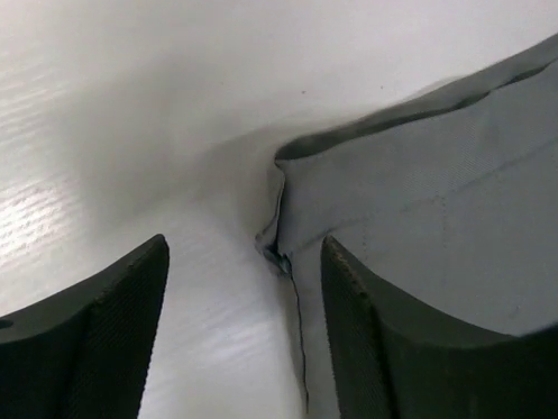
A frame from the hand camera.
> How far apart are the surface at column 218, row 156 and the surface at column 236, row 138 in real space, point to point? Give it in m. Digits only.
0.011
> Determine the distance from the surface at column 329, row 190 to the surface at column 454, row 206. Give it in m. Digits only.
0.073
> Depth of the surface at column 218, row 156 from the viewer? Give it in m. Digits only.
0.189
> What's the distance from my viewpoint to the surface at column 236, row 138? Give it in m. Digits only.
0.190
